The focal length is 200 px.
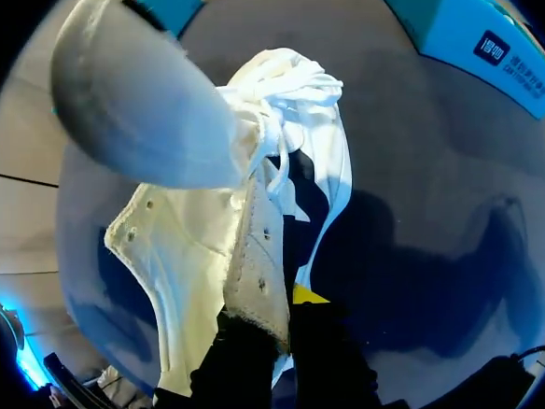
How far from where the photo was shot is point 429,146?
138 millimetres

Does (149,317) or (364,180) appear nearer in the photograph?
(364,180)

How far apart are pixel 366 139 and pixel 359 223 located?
2.98 inches

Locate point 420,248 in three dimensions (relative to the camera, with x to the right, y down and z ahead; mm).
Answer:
(129, 38, 133)

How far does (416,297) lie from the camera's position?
0.421 ft

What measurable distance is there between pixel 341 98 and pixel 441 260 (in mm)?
184

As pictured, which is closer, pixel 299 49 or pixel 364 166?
pixel 364 166

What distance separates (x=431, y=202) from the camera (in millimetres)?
134

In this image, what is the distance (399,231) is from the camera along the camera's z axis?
0.141 metres

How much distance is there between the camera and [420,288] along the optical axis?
129mm

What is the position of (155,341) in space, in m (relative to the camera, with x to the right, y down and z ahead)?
(-0.175, 0.196, 0.196)

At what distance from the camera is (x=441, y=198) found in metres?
0.131

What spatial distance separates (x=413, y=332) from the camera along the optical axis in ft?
0.403

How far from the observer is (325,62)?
173 millimetres

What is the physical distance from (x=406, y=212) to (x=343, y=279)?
0.080m

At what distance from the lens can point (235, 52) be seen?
20.6 cm

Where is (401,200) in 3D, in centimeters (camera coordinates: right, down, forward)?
(11.0, -0.4, 14.3)

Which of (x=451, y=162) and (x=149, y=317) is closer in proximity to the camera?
(x=451, y=162)

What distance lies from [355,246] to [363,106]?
0.131m

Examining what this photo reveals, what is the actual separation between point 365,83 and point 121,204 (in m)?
0.349

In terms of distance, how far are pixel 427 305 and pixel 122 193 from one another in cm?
40.0
